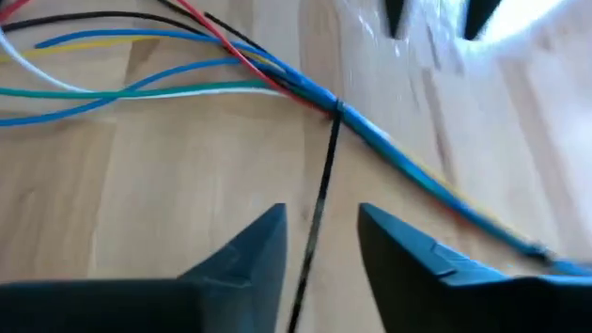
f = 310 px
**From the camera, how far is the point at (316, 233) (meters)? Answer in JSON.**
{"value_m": 0.144}

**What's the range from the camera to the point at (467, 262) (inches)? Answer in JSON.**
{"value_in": 2.5}

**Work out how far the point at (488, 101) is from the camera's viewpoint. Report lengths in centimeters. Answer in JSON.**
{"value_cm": 22.5}

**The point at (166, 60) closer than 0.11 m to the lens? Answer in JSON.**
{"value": false}

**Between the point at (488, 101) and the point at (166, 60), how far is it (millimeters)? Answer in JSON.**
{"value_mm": 221}

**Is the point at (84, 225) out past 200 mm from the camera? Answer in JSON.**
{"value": false}

